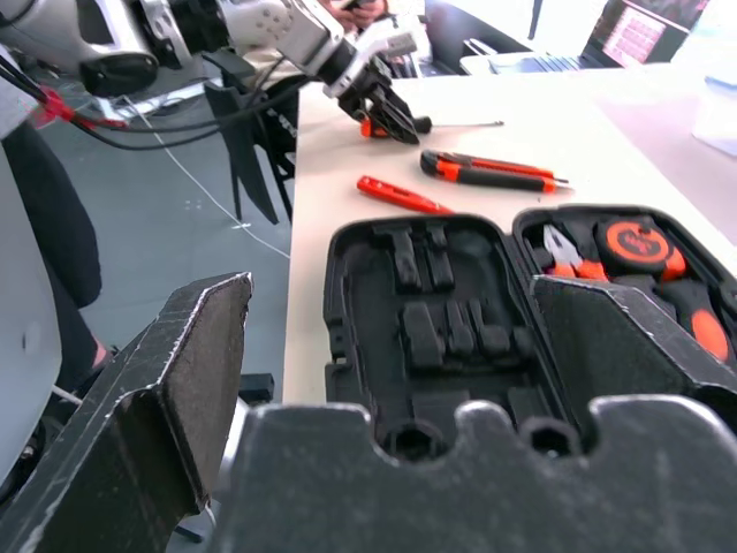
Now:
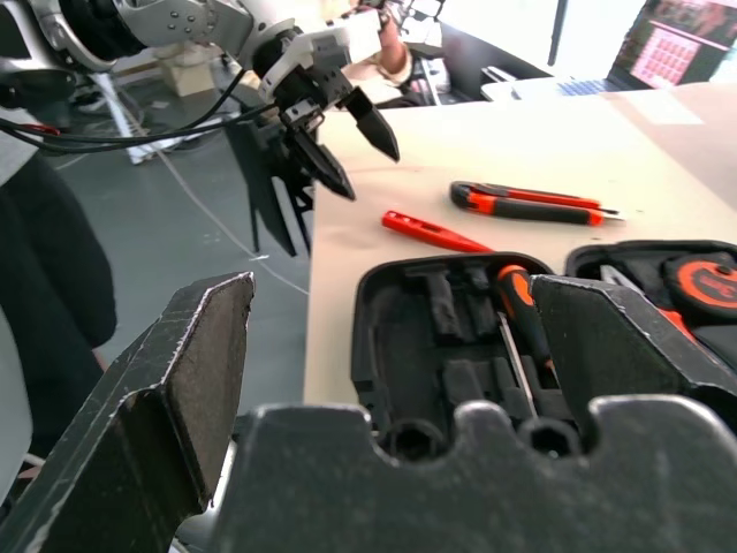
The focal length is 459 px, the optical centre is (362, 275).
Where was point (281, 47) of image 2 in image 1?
moved
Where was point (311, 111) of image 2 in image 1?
moved
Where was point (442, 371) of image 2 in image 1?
[403, 312]
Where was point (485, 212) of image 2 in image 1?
[450, 179]
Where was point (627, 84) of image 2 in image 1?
[598, 61]
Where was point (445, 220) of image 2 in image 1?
[412, 185]
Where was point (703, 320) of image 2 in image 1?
[621, 271]
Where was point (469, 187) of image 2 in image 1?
[438, 156]
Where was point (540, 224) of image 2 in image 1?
[498, 190]
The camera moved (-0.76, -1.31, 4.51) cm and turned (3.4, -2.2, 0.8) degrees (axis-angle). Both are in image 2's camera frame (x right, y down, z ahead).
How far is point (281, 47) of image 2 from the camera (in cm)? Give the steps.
Same point in image 1: it moved, so can't triangulate
Depth ≈ 37.5 cm
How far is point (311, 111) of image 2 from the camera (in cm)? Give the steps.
Same point in image 1: it moved, so can't triangulate
Depth ≈ 38.5 cm
